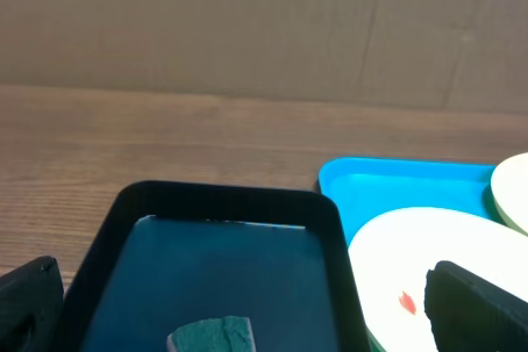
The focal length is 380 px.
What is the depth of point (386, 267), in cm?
30.1
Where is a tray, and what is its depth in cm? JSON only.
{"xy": [375, 185], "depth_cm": 41.4}
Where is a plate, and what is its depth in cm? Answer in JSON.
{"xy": [419, 236], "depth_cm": 32.8}
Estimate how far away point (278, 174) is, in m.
0.430
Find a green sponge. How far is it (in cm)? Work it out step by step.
Pixel: (214, 335)
Edges: (171, 333), (251, 333)
Size in pixels = 251 - 171 = 80 px
Real size ≈ 4.8 cm
Depth = focal length · real size / size in pixels = 380 · 4.8 / 80 = 22.8 cm
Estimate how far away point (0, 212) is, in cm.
35.3
